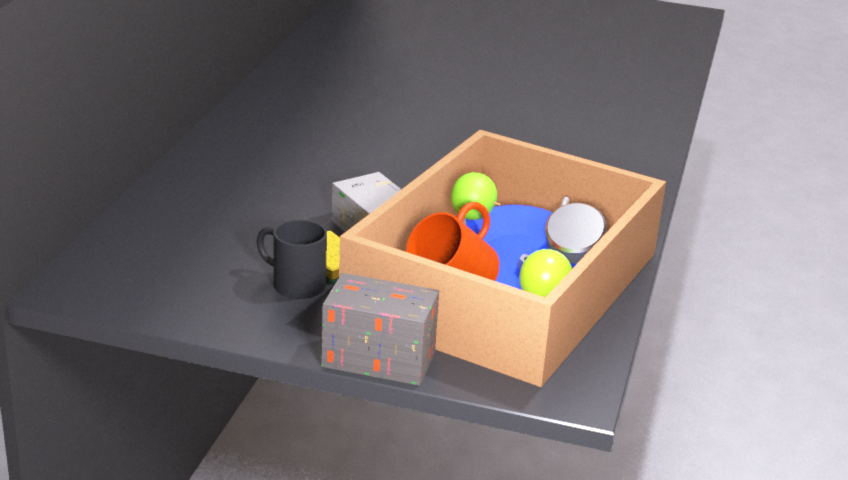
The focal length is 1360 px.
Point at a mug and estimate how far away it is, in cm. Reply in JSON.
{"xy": [297, 257], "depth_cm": 181.7}
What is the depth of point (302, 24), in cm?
275.0
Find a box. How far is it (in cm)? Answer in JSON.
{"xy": [379, 328], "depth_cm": 166.2}
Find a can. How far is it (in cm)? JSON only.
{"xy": [574, 230], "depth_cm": 187.7}
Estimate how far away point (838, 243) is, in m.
3.55
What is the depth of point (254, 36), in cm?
250.4
